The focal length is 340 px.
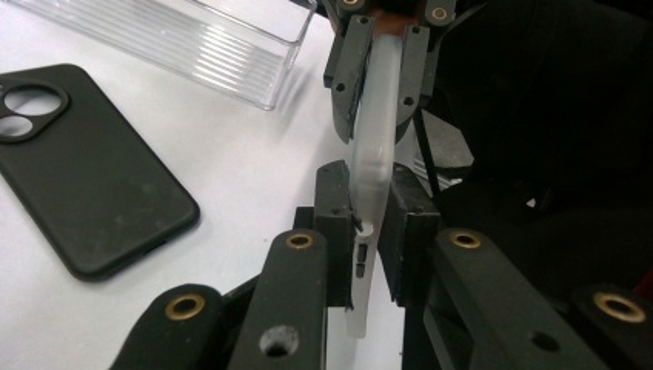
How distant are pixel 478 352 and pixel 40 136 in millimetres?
264

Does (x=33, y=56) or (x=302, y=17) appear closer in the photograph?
(x=33, y=56)

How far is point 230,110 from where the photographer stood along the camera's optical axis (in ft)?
0.98

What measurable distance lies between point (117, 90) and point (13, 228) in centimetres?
12.9

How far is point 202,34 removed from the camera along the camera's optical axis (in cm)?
34.3

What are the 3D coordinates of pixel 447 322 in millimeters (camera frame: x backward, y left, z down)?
(-74, -27, 30)

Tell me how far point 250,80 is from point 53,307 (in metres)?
0.24

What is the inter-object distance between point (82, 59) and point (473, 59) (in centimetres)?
31.8

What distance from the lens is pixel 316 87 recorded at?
366 mm

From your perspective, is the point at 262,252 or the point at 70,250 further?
the point at 262,252

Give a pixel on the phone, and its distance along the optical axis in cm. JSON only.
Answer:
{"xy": [371, 191], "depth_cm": 8.9}

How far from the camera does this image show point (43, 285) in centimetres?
17.5

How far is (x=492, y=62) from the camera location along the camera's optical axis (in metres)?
0.27

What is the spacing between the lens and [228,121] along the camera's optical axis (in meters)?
0.29

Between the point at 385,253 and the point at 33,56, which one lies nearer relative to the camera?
the point at 385,253

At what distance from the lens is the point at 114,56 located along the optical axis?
11.20 inches

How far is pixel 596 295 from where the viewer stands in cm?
6.1

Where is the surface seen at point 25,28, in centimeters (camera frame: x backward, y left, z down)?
(-26.6, 24.1, -12.5)
